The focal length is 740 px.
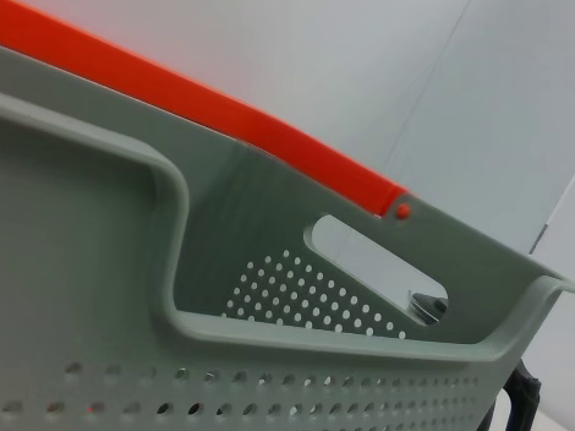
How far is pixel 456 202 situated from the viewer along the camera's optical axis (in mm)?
766

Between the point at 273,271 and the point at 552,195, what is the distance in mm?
543

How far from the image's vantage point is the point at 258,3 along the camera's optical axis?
49.0 cm

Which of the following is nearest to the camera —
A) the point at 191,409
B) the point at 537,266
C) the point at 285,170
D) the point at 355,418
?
the point at 191,409

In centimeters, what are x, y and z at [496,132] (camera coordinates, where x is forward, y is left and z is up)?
(75.2, -21.0, 8.3)

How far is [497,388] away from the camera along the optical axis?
1.140 ft

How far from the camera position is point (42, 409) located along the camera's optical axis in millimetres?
165

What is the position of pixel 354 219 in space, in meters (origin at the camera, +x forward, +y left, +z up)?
(0.464, -0.042, -0.003)

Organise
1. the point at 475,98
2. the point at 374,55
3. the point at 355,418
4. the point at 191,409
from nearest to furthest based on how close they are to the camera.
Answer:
the point at 191,409 → the point at 355,418 → the point at 374,55 → the point at 475,98

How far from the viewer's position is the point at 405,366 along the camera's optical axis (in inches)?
10.30

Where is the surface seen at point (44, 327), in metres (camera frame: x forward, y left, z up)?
(0.155, 0.050, -0.023)

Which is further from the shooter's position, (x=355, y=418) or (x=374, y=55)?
(x=374, y=55)

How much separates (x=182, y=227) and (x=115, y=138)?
24mm

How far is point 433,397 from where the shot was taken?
29.4cm

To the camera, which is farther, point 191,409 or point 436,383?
point 436,383

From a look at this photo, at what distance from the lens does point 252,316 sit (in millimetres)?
491

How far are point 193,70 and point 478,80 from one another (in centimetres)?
31.7

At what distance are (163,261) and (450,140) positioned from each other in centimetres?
58.3

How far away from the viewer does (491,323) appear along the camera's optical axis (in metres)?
0.389

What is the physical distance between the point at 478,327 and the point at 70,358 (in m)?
0.276

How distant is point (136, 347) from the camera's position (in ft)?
0.563

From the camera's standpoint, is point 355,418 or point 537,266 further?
point 537,266
